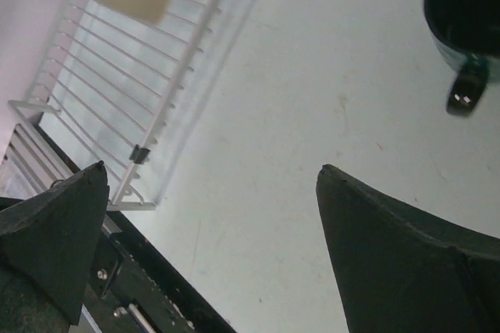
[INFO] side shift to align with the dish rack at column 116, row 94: Left by 151 mm
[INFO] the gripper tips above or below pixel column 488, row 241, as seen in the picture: Above
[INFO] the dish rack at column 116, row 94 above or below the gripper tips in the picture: Above
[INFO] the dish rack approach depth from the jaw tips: 317 mm
